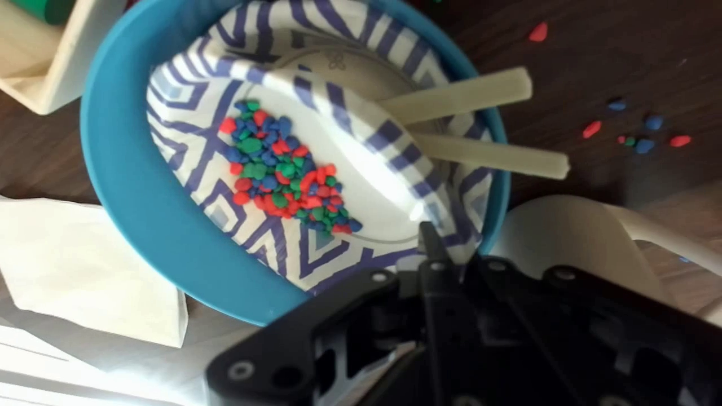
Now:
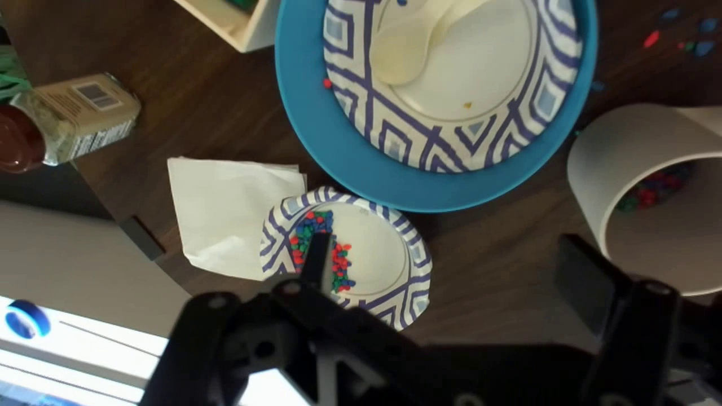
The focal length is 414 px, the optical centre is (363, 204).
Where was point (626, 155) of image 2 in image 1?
hidden
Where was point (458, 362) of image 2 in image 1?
on the gripper
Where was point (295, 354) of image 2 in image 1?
on the gripper
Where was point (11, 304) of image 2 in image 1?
out of view
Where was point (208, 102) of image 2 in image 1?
[27, 131]
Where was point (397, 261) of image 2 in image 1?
hidden
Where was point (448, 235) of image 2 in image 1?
hidden
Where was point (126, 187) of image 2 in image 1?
out of view
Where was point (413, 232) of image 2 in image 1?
hidden
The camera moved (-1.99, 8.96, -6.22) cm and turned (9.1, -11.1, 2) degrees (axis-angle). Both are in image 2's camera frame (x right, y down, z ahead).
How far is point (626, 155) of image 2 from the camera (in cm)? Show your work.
Same point in image 1: hidden, so can't triangulate
Depth by eye ≈ 21.3 cm
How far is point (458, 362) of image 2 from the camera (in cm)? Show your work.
Same point in image 1: it moves with the camera, so can't triangulate
Depth by eye ≈ 8.5 cm
